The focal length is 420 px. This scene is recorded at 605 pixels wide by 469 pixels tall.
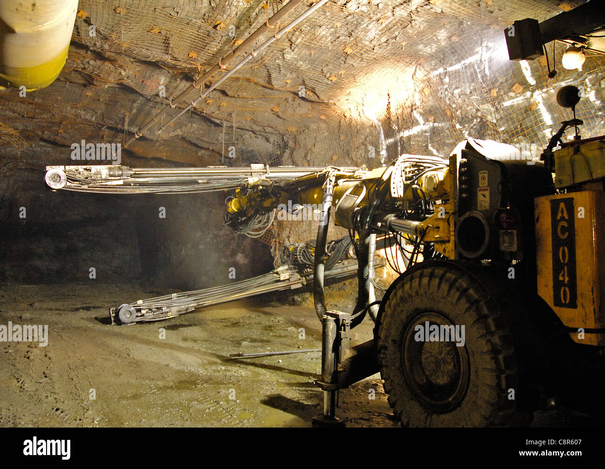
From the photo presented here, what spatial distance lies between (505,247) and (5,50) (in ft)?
12.1

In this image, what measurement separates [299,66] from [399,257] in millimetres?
4223

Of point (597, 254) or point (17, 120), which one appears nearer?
point (597, 254)

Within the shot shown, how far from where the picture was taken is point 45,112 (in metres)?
9.34

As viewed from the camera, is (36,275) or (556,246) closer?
(556,246)

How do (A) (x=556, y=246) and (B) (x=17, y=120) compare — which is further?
(B) (x=17, y=120)

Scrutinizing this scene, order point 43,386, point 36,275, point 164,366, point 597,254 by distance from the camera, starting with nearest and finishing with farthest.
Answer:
point 597,254 → point 43,386 → point 164,366 → point 36,275

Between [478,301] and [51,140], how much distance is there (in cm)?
1154

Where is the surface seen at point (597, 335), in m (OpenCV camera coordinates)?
(1.57, 0.54, 2.24)

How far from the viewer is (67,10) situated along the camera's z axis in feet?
9.32

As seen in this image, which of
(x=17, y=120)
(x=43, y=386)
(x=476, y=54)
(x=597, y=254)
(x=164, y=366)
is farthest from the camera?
(x=17, y=120)

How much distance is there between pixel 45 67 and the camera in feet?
11.5

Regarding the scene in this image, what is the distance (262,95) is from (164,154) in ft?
14.2

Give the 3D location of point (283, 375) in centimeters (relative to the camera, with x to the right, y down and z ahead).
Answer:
(-23, 173, 514)

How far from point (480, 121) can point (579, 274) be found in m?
5.00

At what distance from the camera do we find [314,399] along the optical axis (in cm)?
442

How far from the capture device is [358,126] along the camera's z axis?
9.22 meters

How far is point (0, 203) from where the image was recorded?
12.5m

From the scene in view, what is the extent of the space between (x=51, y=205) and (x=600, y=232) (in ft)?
47.6

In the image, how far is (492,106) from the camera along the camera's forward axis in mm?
6535

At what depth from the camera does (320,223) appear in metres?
5.17

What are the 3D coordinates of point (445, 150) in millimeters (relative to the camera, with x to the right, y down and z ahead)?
(2466, -1456, 7266)

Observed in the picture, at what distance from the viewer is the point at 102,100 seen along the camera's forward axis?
8750 mm
